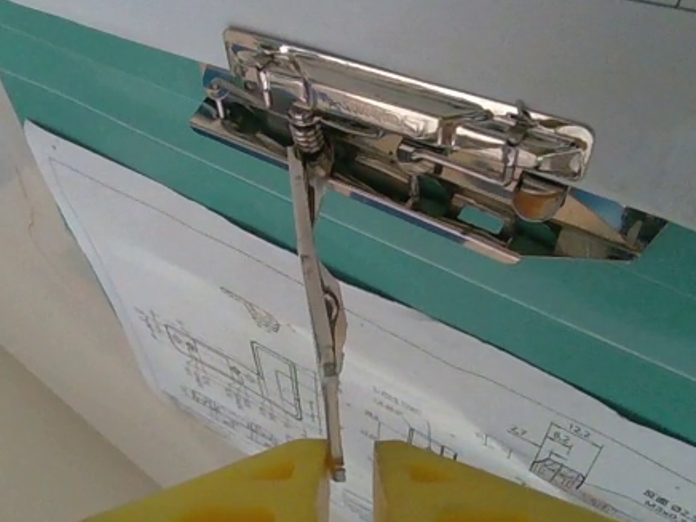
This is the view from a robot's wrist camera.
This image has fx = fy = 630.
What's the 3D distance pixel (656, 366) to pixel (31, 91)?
approx. 193 millimetres

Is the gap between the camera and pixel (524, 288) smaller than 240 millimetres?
yes

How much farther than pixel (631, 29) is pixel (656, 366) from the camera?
approx. 42 millimetres

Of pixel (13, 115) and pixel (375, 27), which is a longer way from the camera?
pixel (13, 115)

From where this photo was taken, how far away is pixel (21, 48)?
approx. 182 millimetres

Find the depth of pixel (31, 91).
approx. 198 millimetres

